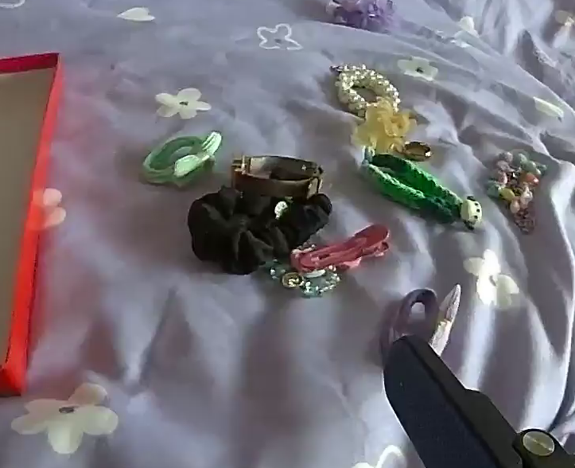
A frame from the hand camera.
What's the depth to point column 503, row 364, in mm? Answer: 238 mm
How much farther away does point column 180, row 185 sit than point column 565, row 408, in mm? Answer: 65 mm
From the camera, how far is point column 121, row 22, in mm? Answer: 420 mm
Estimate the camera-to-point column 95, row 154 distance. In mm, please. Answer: 312 mm
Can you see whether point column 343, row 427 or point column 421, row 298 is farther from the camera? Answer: point column 421, row 298
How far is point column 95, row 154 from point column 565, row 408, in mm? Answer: 340 mm
